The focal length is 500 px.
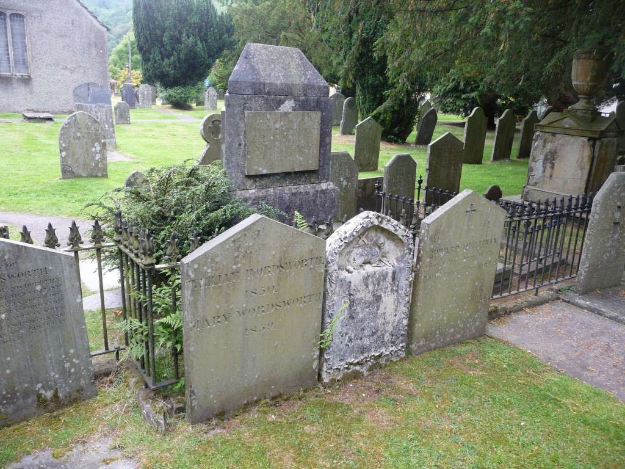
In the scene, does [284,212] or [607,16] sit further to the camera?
[607,16]

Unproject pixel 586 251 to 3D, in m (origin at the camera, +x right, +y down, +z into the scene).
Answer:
(3.32, 0.21, 6.00)

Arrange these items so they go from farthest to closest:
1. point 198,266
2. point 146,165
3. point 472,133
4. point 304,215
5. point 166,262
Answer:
point 472,133 > point 146,165 > point 304,215 > point 166,262 > point 198,266

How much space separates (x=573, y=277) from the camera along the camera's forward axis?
6.84 meters

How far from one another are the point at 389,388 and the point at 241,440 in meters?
1.38

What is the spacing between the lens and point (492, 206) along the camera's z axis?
4.74m

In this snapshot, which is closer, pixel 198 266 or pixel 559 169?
pixel 198 266

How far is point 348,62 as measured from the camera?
420 inches

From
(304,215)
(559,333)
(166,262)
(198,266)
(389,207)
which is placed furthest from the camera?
(389,207)

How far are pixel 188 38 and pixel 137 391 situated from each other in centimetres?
3476

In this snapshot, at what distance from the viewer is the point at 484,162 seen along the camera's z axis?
717 inches

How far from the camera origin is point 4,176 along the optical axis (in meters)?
12.1

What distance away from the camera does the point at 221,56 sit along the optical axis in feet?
122

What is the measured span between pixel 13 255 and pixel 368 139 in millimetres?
12822

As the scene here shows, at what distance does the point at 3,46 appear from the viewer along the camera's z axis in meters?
24.4

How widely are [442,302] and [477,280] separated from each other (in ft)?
1.61

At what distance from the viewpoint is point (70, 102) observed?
87.9 ft

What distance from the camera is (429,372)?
4.44m

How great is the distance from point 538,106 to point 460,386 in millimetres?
31344

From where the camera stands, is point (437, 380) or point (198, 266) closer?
point (198, 266)

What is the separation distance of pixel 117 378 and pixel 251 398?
45.2 inches

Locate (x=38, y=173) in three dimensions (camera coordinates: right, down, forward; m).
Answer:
(-6.96, -1.54, 12.59)

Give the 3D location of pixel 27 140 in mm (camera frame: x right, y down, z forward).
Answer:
(-10049, -3328, 17484)
